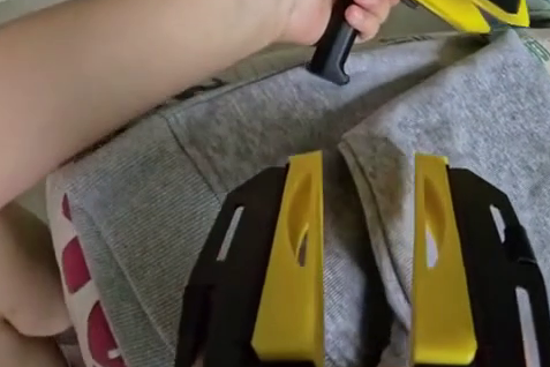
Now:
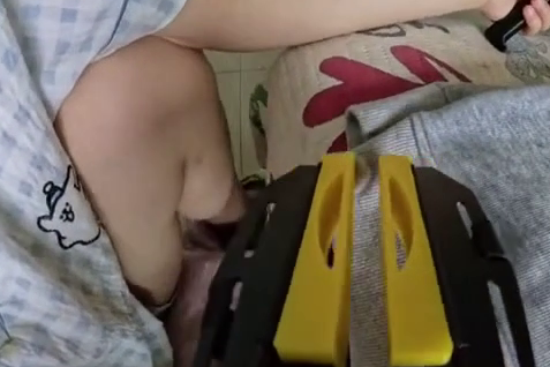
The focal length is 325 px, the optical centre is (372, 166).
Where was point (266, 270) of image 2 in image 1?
on the gripper
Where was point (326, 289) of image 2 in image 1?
moved
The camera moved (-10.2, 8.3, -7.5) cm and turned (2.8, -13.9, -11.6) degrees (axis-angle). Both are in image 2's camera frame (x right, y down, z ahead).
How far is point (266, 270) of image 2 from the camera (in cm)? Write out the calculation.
Same point in image 1: it moves with the camera, so can't triangulate
Estimated depth ≈ 7.5 cm
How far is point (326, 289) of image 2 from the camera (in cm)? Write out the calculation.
Same point in image 1: it moved, so can't triangulate
Estimated depth ≈ 7.2 cm
